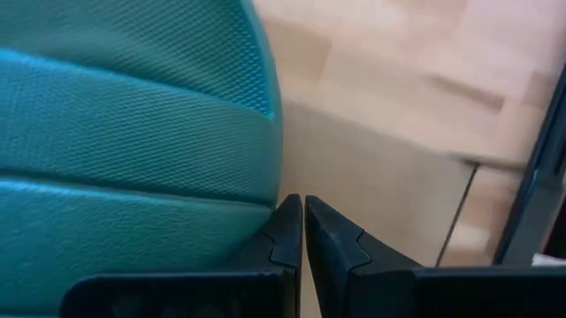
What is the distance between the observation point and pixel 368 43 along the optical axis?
0.858 ft

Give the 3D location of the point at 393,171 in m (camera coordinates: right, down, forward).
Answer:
(0.108, 0.012, 0.279)

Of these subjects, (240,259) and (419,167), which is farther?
(419,167)

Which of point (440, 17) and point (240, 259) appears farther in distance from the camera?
point (440, 17)

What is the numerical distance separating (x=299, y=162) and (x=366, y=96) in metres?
0.088

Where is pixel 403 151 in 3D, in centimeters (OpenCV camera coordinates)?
(11.8, -0.7, 27.7)

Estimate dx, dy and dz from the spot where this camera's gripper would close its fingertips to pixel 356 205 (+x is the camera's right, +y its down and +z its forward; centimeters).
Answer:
(6.2, 2.6, 17.0)

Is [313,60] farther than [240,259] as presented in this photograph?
Yes

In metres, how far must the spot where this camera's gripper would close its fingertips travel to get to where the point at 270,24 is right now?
0.197

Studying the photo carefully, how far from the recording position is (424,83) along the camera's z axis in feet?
0.890

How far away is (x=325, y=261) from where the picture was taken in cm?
7.5

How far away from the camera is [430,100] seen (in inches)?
10.79

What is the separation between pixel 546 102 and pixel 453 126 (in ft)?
0.334

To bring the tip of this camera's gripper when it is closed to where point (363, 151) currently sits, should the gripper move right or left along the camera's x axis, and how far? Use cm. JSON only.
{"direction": "right", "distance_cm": 6.6}

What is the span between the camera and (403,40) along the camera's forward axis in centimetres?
26.5

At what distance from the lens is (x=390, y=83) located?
0.880 ft

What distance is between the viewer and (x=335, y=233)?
0.074 meters

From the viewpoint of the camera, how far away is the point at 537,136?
29.1cm

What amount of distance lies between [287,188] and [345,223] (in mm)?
191

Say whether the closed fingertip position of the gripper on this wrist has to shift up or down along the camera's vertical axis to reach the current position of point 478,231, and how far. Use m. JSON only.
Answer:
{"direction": "down", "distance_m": 0.057}

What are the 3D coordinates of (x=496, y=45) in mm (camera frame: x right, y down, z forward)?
(207, -109, 274)

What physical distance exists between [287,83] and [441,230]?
0.702ft

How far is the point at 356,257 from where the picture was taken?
0.203 feet

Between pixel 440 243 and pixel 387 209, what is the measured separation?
0.070 meters

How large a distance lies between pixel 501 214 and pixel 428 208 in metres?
0.083
